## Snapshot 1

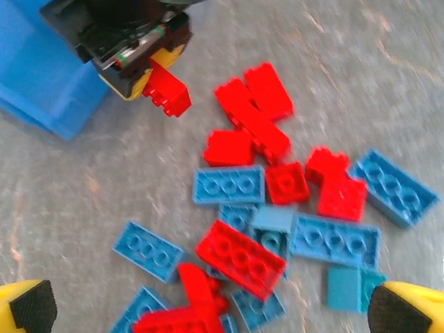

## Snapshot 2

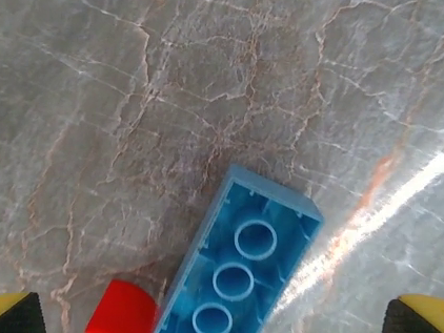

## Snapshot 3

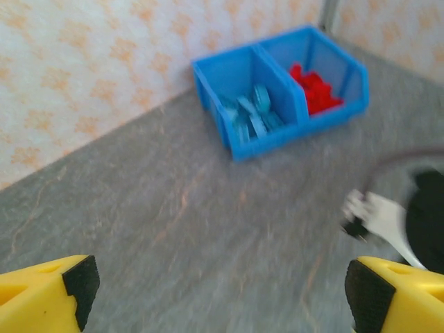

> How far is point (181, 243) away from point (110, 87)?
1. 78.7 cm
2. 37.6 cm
2
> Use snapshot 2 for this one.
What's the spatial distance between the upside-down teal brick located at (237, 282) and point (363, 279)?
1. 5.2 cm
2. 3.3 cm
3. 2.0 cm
1
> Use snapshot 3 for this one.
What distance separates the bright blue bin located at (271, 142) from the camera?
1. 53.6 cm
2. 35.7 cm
1
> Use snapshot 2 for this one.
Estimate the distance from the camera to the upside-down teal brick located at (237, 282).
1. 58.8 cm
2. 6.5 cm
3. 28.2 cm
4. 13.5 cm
4
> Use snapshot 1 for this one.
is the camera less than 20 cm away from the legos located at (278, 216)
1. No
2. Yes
1
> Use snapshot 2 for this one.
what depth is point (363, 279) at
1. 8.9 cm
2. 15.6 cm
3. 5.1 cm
2
